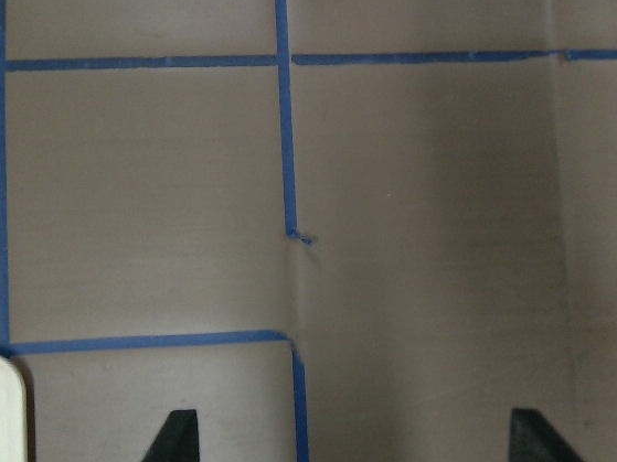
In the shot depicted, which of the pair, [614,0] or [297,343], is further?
[614,0]

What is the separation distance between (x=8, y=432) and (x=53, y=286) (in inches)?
4.85

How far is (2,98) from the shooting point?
17.27 inches

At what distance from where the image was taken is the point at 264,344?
1.419ft

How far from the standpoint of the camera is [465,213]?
0.446 m

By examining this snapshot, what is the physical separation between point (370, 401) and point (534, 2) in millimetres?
387

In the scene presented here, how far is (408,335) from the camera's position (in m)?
0.437

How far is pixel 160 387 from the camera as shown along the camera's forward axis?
16.83 inches

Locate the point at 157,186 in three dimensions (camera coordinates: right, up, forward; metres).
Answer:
(-0.128, 0.037, 0.438)

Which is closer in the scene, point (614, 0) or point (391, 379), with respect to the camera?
point (391, 379)

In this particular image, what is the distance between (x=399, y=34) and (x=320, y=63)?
0.247 feet

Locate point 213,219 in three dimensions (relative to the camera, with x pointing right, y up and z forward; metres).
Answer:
(-0.081, 0.009, 0.438)

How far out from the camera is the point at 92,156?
43.8 cm

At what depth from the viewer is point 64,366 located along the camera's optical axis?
426 millimetres

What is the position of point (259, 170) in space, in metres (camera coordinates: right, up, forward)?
(-0.042, 0.052, 0.442)

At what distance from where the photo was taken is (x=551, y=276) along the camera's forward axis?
0.445 metres

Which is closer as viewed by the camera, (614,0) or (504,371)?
(504,371)

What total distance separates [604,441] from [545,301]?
13.2cm

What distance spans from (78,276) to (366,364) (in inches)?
9.97

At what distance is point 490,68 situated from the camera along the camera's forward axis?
1.497ft
